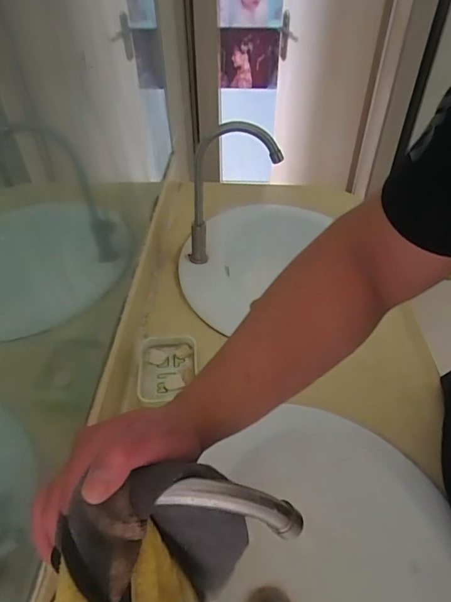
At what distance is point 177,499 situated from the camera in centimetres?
25.7

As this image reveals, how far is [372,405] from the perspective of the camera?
665 millimetres

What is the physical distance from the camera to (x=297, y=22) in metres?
1.659

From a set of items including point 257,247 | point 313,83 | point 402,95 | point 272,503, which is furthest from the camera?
point 313,83

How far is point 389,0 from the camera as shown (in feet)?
3.877

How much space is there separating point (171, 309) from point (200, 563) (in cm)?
56.9

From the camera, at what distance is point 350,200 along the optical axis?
1532 millimetres

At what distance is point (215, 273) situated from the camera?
0.940 metres

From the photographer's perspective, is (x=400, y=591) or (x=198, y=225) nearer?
(x=400, y=591)

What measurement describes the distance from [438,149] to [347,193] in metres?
1.285

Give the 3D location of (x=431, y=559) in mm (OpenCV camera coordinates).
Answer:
(293, 367, 586)

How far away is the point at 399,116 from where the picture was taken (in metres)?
1.335

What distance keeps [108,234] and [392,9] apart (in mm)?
1053

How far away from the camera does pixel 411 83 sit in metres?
1.282

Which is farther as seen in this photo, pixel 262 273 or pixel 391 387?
pixel 262 273

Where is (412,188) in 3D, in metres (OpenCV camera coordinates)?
(0.149, -0.090, 0.329)

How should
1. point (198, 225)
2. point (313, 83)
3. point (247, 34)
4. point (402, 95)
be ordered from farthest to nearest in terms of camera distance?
1. point (247, 34)
2. point (313, 83)
3. point (402, 95)
4. point (198, 225)

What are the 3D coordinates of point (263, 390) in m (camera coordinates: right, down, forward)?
(0.032, 0.075, 0.346)

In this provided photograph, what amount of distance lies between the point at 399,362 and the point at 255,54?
1.943 meters

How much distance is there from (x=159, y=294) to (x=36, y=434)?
36.4cm

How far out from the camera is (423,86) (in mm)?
1244

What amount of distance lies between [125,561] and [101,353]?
1.674 feet

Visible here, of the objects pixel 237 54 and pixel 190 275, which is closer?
pixel 190 275
